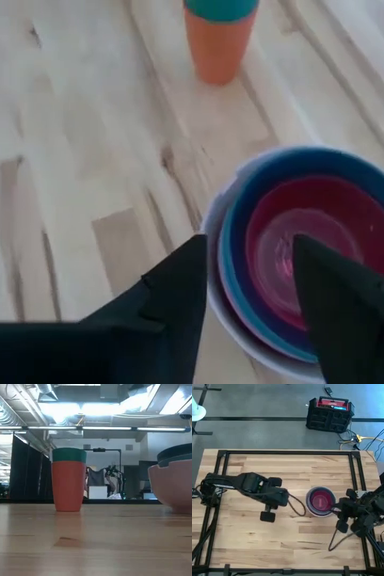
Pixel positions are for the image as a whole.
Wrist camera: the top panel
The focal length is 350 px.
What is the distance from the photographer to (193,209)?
0.39 meters

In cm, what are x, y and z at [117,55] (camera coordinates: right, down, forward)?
(-10.3, -19.4, 49.8)

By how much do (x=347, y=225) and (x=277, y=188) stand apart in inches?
2.75

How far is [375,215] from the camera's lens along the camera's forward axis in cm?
27.4

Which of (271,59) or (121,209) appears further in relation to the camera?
(271,59)

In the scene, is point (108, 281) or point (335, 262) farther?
point (108, 281)

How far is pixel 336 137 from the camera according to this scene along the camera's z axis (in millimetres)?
418

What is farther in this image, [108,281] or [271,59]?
[271,59]

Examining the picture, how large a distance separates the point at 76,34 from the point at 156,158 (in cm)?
25.1

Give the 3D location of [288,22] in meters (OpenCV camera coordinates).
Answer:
(0.146, -0.255, 0.509)

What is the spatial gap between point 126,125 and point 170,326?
406 millimetres

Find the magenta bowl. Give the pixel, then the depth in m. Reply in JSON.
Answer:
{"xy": [350, 219], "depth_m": 0.286}

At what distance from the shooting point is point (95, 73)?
0.48m

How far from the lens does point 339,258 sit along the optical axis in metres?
0.08

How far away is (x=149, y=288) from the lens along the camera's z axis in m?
0.07

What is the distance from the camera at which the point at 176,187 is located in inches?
15.76

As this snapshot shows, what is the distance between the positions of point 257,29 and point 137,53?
0.18 m

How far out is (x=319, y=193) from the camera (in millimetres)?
287
